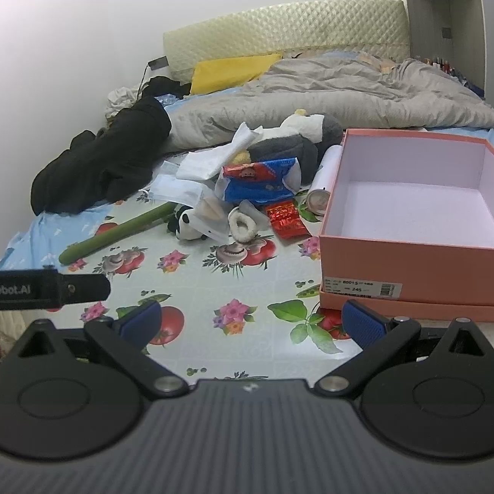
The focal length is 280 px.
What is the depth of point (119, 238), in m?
0.58
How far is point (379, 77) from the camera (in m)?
0.88
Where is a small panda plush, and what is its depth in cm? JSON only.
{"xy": [179, 224], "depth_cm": 54.0}
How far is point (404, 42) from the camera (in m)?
1.42
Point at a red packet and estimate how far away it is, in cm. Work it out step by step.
Position in the image: (286, 224)
Edge pixels: (272, 228), (299, 214)
Size in pixels = sqrt((299 - 272)^2 + (228 - 214)^2) = 30 px
Actual size ≈ 5.6 cm
Depth = focal length * actual size / size in pixels = 280 * 5.6 / 30 = 52.3 cm
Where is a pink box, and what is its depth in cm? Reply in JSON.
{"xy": [432, 228], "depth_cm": 40.5}
